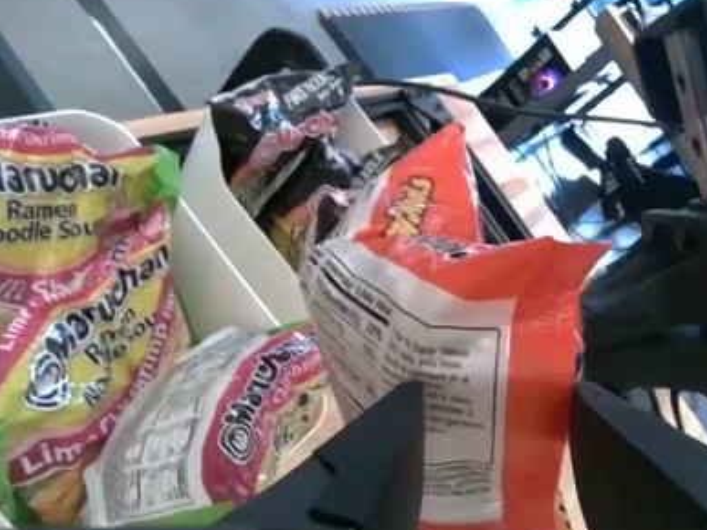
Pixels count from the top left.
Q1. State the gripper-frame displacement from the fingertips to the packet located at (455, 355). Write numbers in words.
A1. Left: one centimetre, up: one centimetre, forward: zero centimetres

